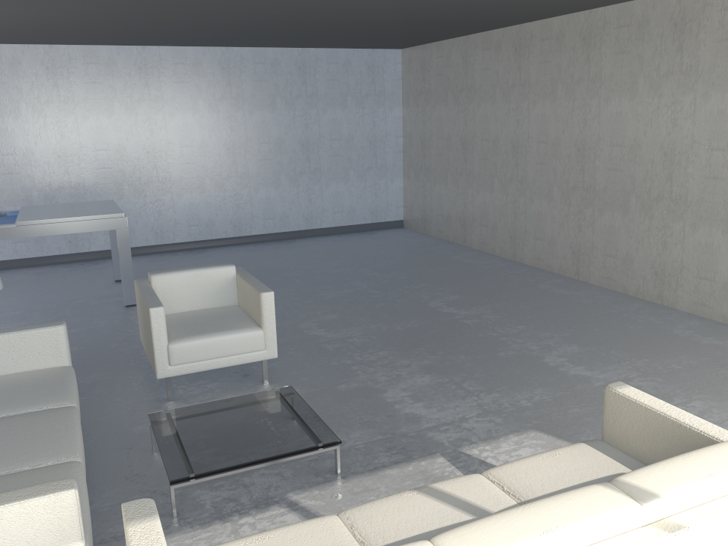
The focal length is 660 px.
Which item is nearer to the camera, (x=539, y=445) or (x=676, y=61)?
(x=539, y=445)

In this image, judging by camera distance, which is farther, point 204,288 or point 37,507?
point 204,288

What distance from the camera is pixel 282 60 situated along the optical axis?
852cm

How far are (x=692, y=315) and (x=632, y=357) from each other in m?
1.21

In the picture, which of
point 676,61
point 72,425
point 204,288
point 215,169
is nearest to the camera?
point 72,425

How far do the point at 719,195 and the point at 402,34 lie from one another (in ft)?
12.9

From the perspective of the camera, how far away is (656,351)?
4.59m

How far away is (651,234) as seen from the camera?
566 cm

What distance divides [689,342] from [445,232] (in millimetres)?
4274

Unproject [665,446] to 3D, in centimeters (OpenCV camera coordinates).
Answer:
(107, 61, 236)

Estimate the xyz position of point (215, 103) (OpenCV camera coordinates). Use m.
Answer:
(-1.86, -2.12, 8.28)

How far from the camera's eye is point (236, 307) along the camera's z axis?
458 centimetres

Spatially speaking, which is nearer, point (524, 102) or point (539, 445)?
point (539, 445)

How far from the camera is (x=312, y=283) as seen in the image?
262 inches

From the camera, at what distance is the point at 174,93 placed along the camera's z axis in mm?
8051

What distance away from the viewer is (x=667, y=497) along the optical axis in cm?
175

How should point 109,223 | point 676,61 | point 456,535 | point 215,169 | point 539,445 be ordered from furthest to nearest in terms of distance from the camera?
1. point 215,169
2. point 109,223
3. point 676,61
4. point 539,445
5. point 456,535

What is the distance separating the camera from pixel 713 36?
16.1 ft

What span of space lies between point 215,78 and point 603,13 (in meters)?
4.61

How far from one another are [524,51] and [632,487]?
5884 millimetres

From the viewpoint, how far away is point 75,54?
7.52 metres

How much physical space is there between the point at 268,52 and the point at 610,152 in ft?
14.9

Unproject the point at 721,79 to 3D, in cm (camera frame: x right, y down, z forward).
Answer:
(263, -142, 490)
